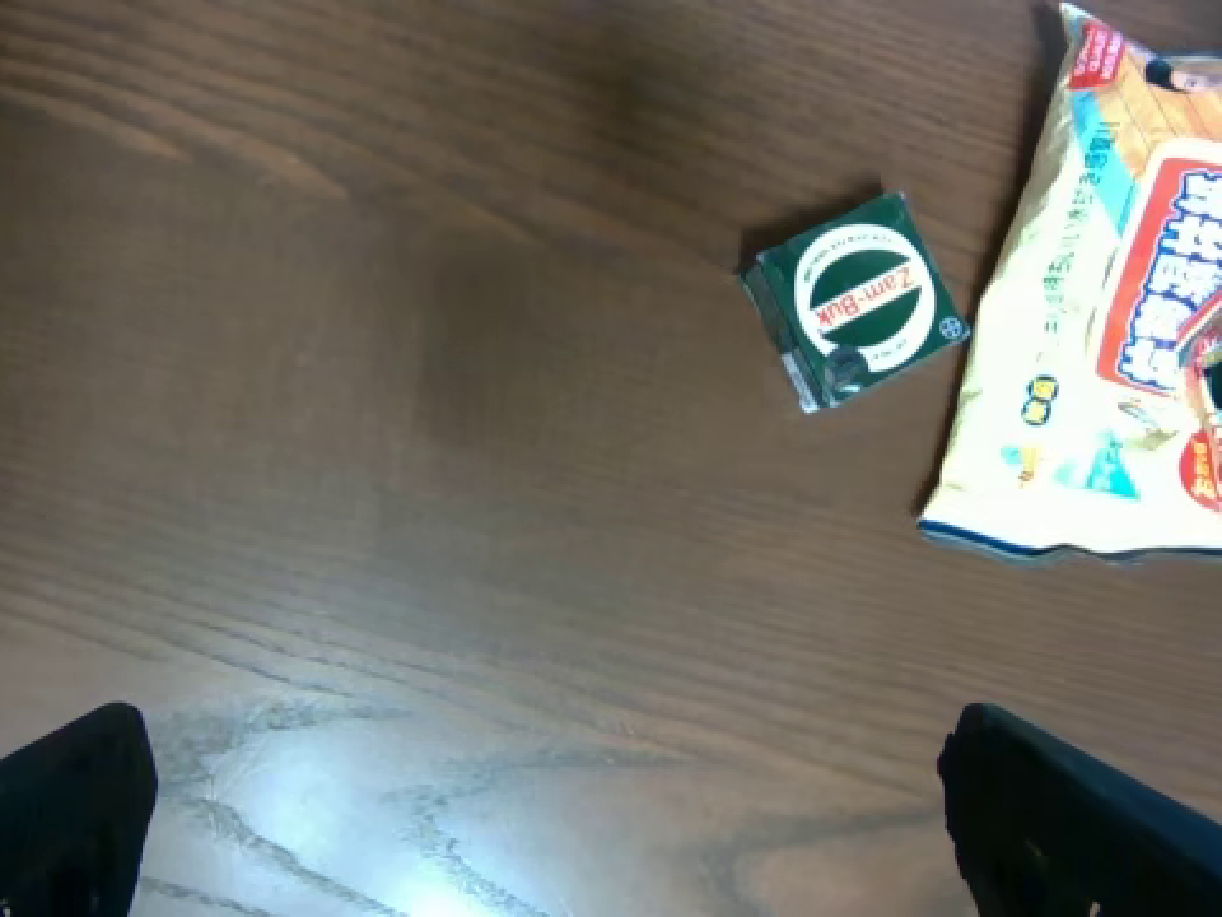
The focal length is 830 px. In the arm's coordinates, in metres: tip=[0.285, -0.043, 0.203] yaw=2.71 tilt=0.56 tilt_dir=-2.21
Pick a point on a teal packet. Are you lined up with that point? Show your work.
Teal packet: pixel (849, 291)
Spot straight below the gripper: (461, 603)
Offset right in the picture ≈ 0.139 m
Offset up in the picture ≈ 0.117 m
Picture right, in the arm's axes = (cos(yaw), sin(yaw)) = (cos(2.71), sin(2.71)) = (-0.908, 0.418)
Picture up, in the arm's axes = (-sin(yaw), cos(yaw)) = (-0.418, -0.908)
Move = offset right × picture right + offset up × picture up = 0.139 × (-0.908, 0.418) + 0.117 × (-0.418, -0.908) = (-0.175, -0.048) m
Goal = tip + move = (0.285, -0.043) + (-0.175, -0.048) = (0.110, -0.091) m
Length of the move = √((-0.175)² + (-0.048)²) = 0.181 m
Lined up (within 0.02 m)? 0.181 ≥ 0.02, so no
